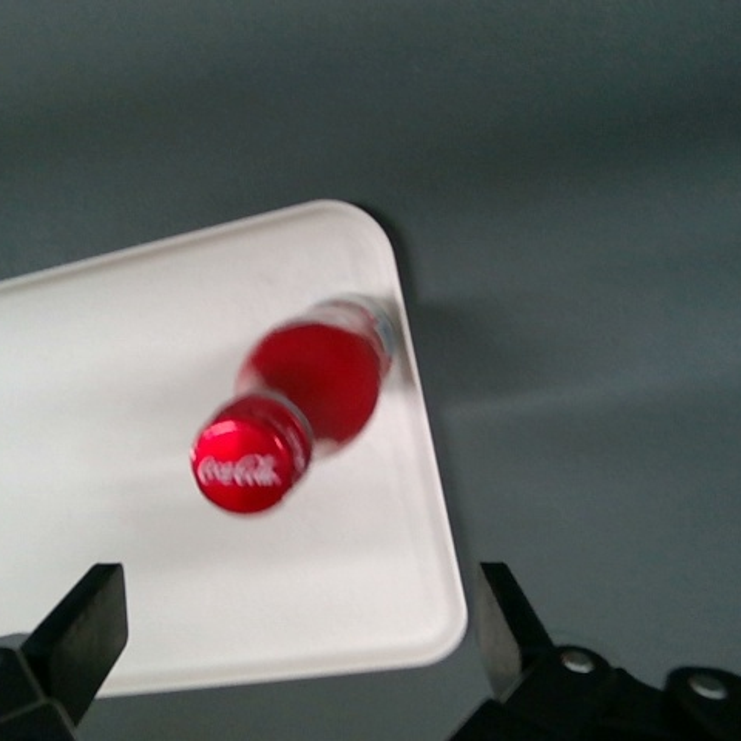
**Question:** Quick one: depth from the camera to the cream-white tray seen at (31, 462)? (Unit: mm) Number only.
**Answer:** 357

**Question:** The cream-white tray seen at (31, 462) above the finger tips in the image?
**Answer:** yes

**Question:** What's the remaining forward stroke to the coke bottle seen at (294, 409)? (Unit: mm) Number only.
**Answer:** 5

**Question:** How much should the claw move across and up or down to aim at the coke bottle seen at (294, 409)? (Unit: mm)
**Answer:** left 0, then up 43

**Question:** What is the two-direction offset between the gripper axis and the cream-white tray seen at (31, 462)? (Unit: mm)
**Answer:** left 172, then down 28

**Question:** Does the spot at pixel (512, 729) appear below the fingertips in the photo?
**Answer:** yes

